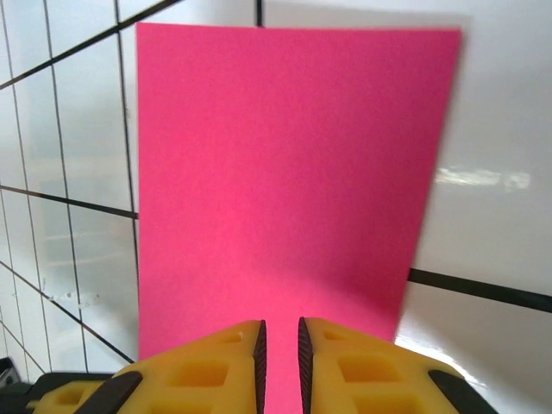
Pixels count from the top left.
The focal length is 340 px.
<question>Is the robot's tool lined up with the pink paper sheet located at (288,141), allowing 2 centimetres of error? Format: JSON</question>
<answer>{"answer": false}</answer>
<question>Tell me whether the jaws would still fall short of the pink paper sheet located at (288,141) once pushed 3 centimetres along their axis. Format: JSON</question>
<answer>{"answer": true}</answer>
